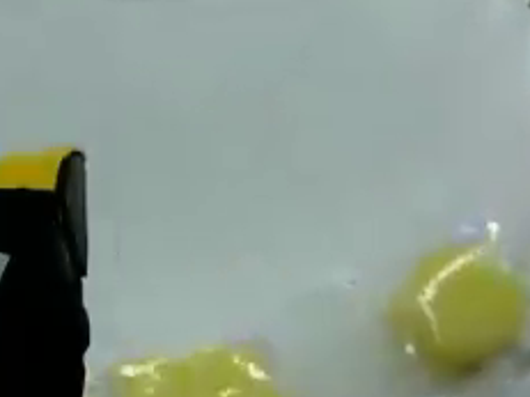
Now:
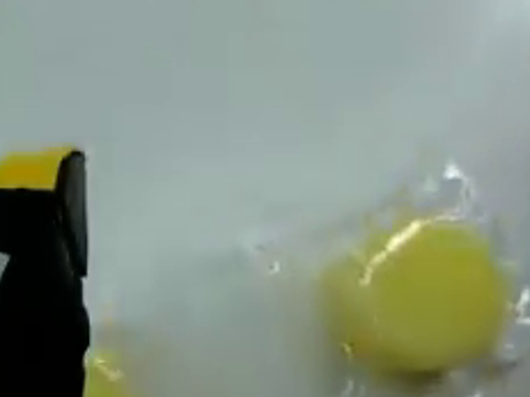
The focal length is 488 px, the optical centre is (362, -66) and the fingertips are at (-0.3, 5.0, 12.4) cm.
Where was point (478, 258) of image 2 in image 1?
[506, 277]
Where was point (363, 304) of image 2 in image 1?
[424, 313]
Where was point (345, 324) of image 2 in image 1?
[409, 330]
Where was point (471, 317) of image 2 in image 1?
[502, 319]
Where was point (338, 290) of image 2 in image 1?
[403, 305]
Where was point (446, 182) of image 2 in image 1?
[483, 227]
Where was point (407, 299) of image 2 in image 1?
[457, 307]
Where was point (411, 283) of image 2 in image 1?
[461, 295]
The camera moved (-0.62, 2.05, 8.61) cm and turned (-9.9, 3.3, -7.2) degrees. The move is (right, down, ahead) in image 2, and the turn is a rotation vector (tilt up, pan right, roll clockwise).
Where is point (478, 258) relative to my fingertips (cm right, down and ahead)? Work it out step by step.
Same point in image 1: (506, 277)
Lens distortion: too large to triangulate
Depth ≈ 18.6 cm
Right of the camera ≈ 5.4 cm
Down from the camera ≈ 15.1 cm
From the fingertips = (right, down, depth) - fingertips = (5.4, 15.1, 18.6) - (-0.3, 5.0, 12.4) = (5.7, 10.1, 6.2) cm
Is that point where the fingertips would close? no
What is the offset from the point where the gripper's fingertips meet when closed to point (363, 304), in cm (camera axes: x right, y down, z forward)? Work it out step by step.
Same point in image 1: (424, 313)
Lens distortion: too large to triangulate
Depth ≈ 14.9 cm
Right of the camera ≈ 0.0 cm
Down from the camera ≈ 14.3 cm
From the fingertips = (right, down, depth) - fingertips = (0.0, 14.3, 14.9) - (-0.3, 5.0, 12.4) = (0.3, 9.3, 2.5) cm
Is that point where the fingertips would close? no
